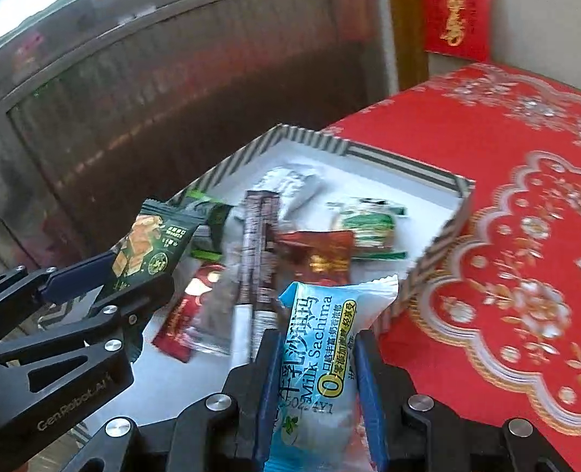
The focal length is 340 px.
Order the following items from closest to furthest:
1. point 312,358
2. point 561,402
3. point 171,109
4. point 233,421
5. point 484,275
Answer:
point 233,421 < point 312,358 < point 561,402 < point 484,275 < point 171,109

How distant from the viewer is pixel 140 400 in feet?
0.653

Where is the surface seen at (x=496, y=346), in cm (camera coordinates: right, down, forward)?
(12.6, 6.7, 17.0)

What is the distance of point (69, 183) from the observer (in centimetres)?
43.5

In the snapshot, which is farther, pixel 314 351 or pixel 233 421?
pixel 314 351

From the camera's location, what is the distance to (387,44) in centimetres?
64.1

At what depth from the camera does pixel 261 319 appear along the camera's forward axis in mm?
179

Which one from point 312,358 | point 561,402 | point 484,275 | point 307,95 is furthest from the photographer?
point 307,95

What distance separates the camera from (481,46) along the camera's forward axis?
0.513 metres

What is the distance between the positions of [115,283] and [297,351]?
13.2 cm

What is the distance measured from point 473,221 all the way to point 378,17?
592mm

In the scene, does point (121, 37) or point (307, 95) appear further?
point (307, 95)

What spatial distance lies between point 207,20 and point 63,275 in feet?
1.510

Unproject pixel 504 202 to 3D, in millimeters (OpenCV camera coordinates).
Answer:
(188, -33, 252)

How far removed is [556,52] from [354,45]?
41.9cm

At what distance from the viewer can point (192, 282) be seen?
25.3cm

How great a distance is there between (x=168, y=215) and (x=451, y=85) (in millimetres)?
477

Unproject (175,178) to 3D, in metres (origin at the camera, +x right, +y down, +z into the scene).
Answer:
(-0.200, -0.100, 0.551)

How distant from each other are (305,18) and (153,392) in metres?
0.623

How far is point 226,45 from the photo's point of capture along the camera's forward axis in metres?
0.483

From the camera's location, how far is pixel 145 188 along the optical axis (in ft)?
1.717

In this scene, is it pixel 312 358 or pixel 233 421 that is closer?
pixel 233 421

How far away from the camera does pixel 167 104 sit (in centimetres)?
48.0
